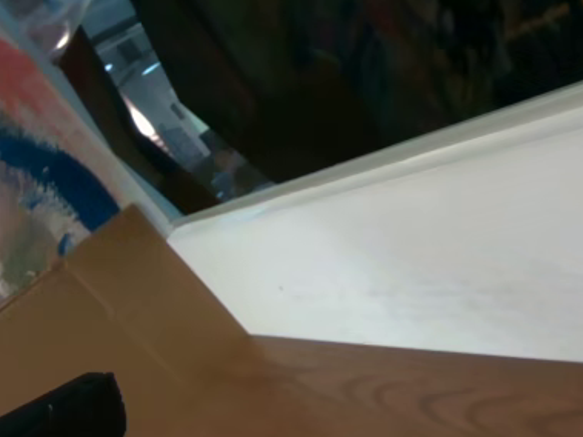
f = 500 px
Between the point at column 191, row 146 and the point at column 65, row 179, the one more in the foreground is the point at column 191, row 146.
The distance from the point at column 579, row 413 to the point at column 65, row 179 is 1154 mm.
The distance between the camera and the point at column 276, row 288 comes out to 1124 mm.
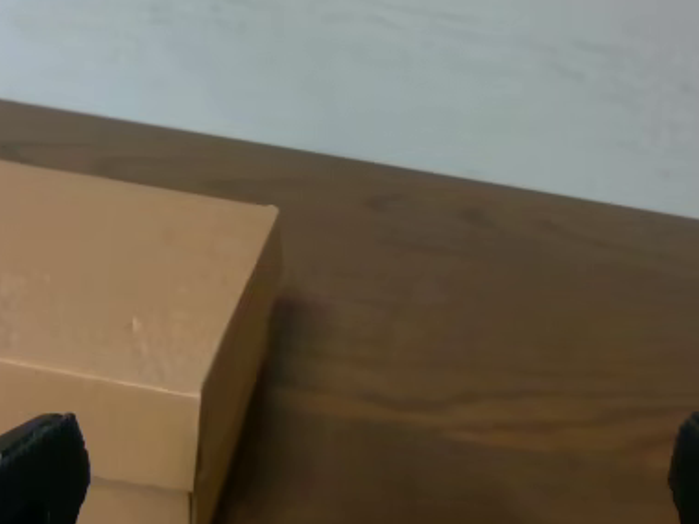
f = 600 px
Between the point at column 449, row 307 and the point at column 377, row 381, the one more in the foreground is the point at column 377, row 381.
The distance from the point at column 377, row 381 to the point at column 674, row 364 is 217 mm.
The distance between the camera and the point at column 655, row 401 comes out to 374 mm.
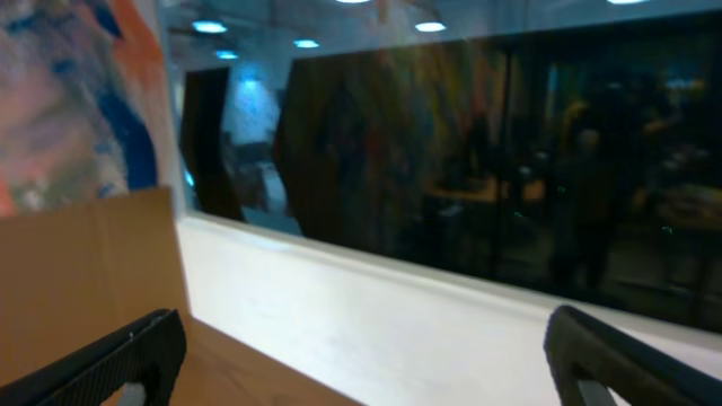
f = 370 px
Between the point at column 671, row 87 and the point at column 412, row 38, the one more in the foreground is the point at column 671, row 87.
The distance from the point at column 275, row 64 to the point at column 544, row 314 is 775 mm.
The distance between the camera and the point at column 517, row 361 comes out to 647 mm.
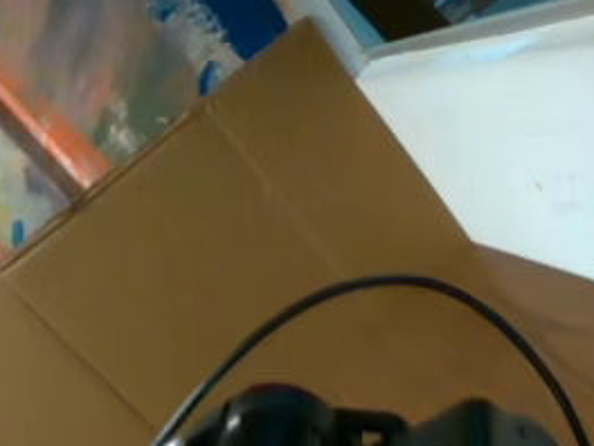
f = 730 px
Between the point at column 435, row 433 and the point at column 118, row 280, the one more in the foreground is the point at column 435, row 433.
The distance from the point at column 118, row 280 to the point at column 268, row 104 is 353 mm.
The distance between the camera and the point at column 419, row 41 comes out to 965 mm.
